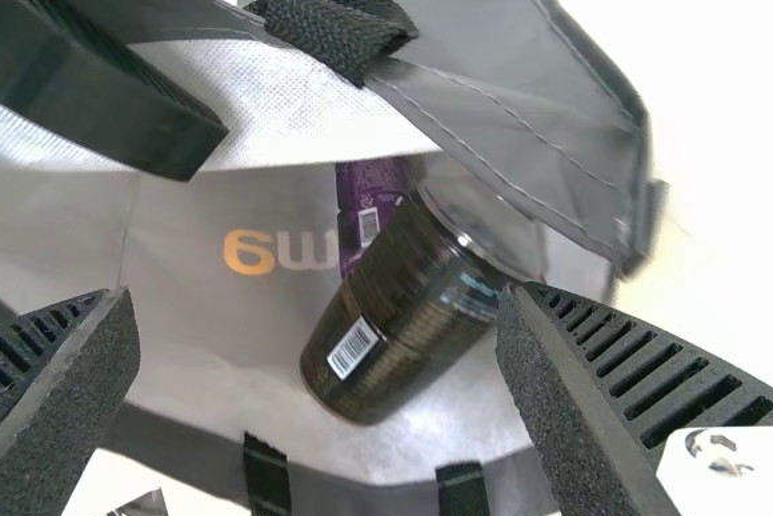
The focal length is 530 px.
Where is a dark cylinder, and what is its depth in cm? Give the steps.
Pixel: (395, 307)
Edge pixels: (367, 248), (466, 351)
Span in pixels = √((466 - 367)² + (351 - 248)²) = 143 px
True span ≈ 7.1 cm
Distance = focal length · true span / span in pixels = 530 · 7.1 / 143 = 26.3 cm
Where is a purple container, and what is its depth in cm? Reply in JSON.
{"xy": [372, 194], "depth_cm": 33.0}
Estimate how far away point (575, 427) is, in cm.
7.6
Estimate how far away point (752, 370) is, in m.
0.300
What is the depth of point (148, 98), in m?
0.135
